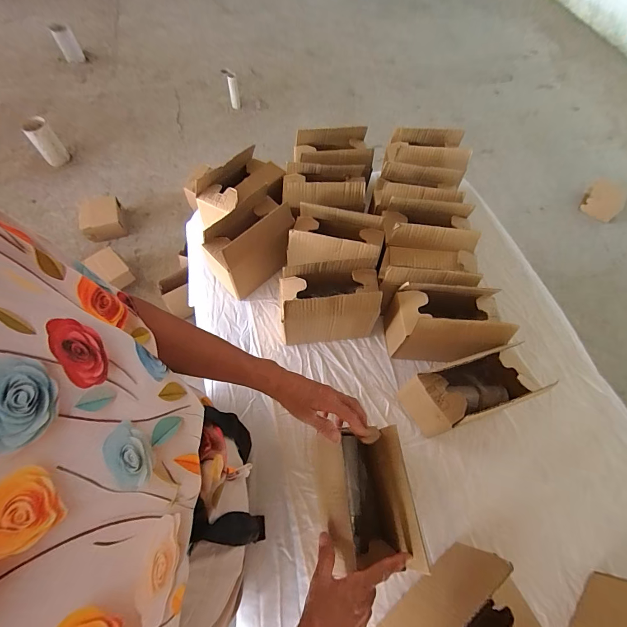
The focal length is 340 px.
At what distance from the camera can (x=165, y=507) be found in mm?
233

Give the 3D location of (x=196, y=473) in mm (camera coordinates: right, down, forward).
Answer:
(-96, 131, 275)

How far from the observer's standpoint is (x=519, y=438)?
0.633 m

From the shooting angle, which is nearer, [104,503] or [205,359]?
[104,503]

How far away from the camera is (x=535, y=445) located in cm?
63.2

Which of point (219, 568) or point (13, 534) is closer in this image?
point (13, 534)

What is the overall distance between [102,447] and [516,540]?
65.7cm

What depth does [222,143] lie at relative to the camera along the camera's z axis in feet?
6.507

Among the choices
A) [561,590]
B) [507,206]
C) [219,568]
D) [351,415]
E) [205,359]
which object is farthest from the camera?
[507,206]

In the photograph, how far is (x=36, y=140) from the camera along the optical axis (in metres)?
1.755

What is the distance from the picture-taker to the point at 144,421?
26.2 centimetres

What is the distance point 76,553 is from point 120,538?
25 mm

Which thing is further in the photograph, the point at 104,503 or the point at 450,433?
the point at 450,433

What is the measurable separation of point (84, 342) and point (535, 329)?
81.8 centimetres

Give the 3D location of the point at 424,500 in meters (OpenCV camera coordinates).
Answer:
(0.191, 0.322, 0.579)

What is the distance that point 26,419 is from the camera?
0.177 m

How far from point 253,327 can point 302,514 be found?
0.365 metres

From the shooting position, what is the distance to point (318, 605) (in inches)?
14.02

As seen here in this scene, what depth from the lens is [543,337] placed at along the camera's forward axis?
0.729 metres

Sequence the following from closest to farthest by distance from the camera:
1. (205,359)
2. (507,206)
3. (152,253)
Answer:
(205,359), (152,253), (507,206)

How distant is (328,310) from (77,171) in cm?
205.4

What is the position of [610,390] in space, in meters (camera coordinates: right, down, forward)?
(0.616, 0.160, 0.697)

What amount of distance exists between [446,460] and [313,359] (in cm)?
31.0
